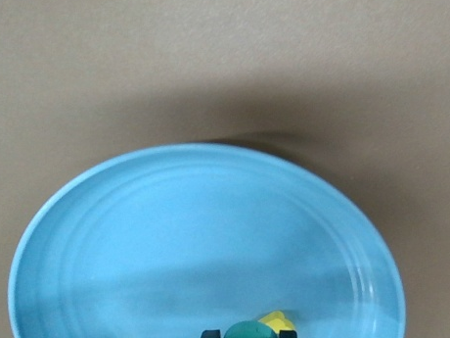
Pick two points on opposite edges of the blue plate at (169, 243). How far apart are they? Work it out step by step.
True span ~ 17.8 cm
Opposite edges: (9, 278), (394, 262)
Apparent span = sqrt((394 - 9)**2 + (278 - 262)**2) = 385 px
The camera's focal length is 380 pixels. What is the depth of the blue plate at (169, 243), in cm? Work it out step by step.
Distance = focal length * true span / apparent span = 380 * 17.8 / 385 = 17.6 cm
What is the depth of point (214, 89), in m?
0.172
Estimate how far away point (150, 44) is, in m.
0.165
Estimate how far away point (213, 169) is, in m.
0.173
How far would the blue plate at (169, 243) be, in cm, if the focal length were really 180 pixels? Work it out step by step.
Distance = focal length * true span / apparent span = 180 * 17.8 / 385 = 8.3 cm
